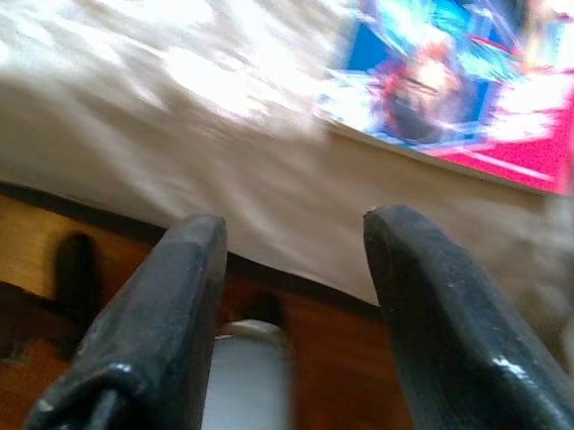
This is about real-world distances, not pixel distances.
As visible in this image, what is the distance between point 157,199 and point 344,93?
0.142 meters

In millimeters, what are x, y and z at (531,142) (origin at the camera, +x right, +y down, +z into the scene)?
(140, -42, 234)

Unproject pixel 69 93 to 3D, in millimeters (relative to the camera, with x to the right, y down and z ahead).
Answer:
(-131, -73, 236)

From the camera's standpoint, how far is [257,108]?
0.774 feet

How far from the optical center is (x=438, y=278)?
2.64 inches

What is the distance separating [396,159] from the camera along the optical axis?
0.240 m

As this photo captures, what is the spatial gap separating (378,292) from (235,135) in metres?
0.165

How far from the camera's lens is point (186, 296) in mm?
63

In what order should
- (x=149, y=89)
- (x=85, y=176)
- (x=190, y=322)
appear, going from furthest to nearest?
(x=85, y=176) > (x=149, y=89) > (x=190, y=322)

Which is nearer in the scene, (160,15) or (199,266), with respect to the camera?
(199,266)

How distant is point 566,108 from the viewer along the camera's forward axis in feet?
0.768

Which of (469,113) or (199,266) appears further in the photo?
(469,113)

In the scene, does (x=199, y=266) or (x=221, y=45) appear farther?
(x=221, y=45)

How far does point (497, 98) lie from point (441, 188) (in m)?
0.061

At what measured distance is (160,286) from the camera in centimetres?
6.4

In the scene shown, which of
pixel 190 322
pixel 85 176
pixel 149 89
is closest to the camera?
pixel 190 322

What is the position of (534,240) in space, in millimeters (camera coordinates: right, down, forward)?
(147, 15, 245)

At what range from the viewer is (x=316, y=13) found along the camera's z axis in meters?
0.239

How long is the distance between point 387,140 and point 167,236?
0.600ft

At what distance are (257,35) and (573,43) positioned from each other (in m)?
0.184

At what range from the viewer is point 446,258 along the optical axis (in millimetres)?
71

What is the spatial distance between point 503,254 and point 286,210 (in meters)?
0.136

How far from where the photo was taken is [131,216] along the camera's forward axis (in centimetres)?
29.8
